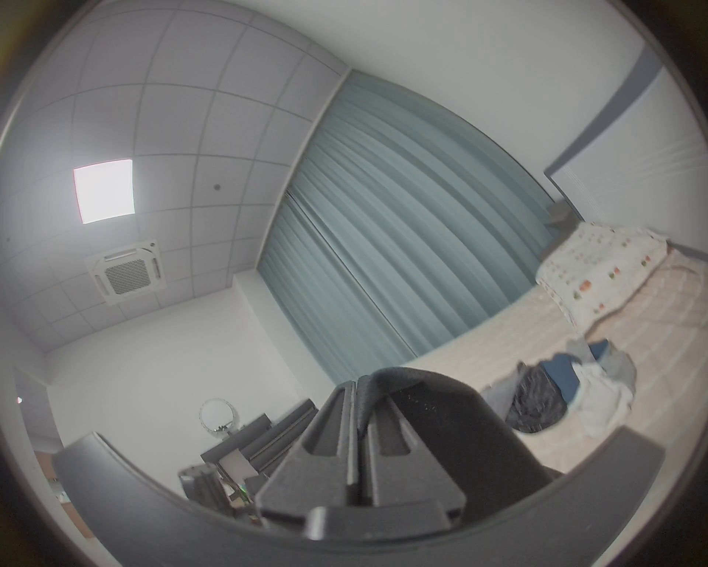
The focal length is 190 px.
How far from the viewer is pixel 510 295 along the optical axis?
1.165 meters

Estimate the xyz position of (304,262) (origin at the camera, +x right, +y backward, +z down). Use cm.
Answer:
(-64.5, -243.5, -28.3)

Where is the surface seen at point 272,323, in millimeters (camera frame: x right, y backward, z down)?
(-1287, -2867, 628)

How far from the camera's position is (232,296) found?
3.112 metres

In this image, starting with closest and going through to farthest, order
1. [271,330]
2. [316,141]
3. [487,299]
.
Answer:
[487,299] → [316,141] → [271,330]

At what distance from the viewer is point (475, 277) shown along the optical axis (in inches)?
51.30

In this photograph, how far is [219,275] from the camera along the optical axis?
2765mm

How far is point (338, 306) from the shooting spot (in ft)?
7.369

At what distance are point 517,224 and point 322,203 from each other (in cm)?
183.3

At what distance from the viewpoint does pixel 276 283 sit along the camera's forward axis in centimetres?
302.3

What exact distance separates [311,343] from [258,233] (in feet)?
6.123

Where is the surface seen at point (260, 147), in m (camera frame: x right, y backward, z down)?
(-0.986, -1.624, -1.436)

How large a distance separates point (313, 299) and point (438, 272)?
1626mm

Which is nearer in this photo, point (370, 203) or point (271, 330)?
point (370, 203)

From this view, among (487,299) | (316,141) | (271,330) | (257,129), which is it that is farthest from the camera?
(271,330)

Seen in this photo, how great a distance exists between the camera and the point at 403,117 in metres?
1.270

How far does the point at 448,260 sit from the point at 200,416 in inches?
134.81

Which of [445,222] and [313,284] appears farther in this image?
[313,284]

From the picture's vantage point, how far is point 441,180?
127.3 cm

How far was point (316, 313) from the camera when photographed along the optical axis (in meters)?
2.540

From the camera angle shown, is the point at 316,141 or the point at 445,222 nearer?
the point at 445,222

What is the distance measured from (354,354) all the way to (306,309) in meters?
0.925

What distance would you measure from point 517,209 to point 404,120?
3.781 feet
